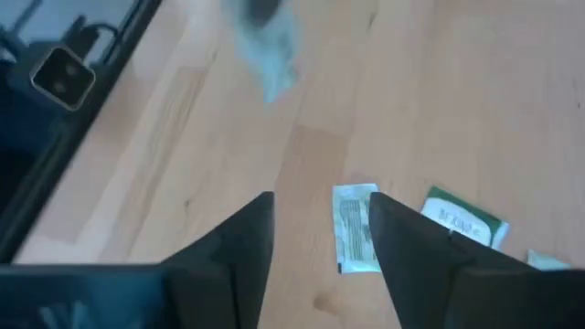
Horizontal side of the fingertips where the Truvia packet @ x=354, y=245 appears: right
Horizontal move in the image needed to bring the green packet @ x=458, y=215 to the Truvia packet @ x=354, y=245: left.
